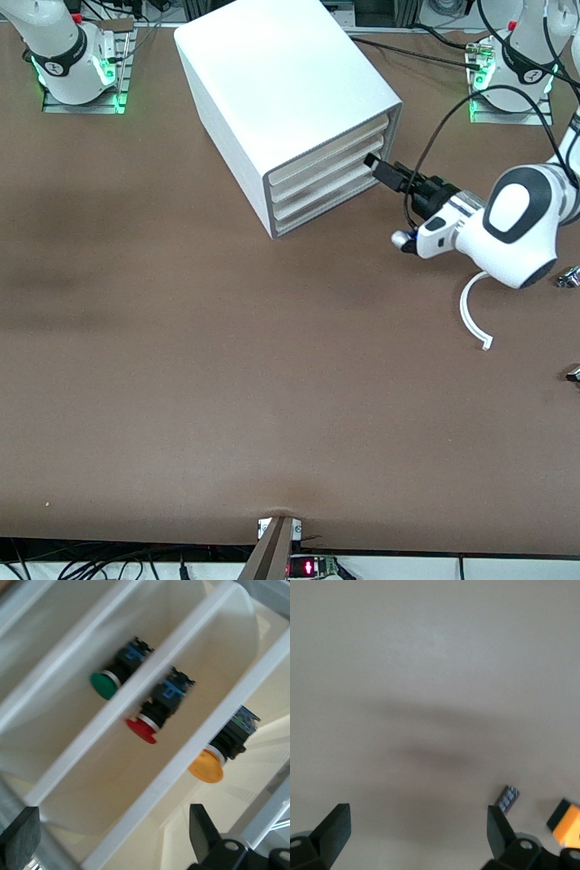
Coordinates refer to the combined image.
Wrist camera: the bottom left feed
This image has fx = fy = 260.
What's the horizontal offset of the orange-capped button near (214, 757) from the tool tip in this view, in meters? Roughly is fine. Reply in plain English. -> To line the gripper up with the orange-capped button near (214, 757), it needs to move 0.08 m right.
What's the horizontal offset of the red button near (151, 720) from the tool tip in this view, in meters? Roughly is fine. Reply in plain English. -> To line the gripper up with the red button near (151, 720), it needs to move 0.03 m right.
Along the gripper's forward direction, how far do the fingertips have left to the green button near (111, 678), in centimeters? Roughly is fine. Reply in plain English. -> The approach-axis offset between the TCP and the green button near (111, 678) is 13 cm.
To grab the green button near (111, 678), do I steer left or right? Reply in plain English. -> In the photo, the green button near (111, 678) is found to the left of the gripper.
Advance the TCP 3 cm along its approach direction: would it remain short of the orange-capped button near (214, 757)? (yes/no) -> Yes.
